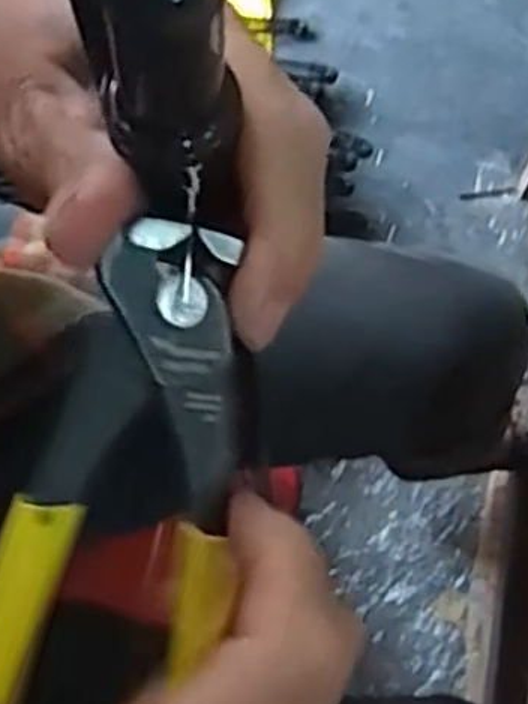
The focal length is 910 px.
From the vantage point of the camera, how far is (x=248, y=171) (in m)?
0.168

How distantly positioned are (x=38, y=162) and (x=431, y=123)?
1018 millimetres

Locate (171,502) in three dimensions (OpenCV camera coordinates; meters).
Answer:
(-0.047, 0.079, 0.472)

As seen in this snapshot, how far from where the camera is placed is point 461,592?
99.3cm

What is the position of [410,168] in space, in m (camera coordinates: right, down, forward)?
(0.184, -0.224, 1.145)

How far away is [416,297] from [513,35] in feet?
2.773

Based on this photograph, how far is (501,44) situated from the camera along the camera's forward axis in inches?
47.62

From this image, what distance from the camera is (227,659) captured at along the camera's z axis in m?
0.152

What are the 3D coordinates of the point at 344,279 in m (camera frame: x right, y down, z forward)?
(0.045, -0.038, 0.502)

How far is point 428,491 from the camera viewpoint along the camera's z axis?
40.19 inches

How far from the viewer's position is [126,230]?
16.8 cm

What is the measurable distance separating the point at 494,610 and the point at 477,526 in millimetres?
100

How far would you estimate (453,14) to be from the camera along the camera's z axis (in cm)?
122.8

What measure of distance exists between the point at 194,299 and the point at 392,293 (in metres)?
0.335

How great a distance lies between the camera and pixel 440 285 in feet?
1.615

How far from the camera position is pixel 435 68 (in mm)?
1218

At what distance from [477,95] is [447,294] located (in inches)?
30.86
